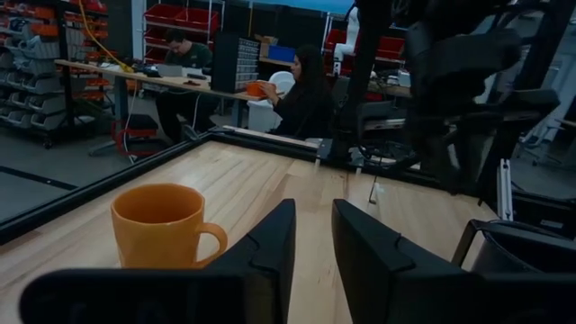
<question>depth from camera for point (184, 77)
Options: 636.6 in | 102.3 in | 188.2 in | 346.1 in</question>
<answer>102.3 in</answer>
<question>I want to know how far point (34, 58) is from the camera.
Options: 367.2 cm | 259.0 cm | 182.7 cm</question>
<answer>259.0 cm</answer>
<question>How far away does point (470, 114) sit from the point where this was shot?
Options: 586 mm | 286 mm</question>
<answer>286 mm</answer>
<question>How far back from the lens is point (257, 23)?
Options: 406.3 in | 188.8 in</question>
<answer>188.8 in</answer>
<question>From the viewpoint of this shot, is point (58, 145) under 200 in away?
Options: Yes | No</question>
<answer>Yes</answer>
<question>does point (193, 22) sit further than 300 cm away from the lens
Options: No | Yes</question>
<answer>Yes</answer>
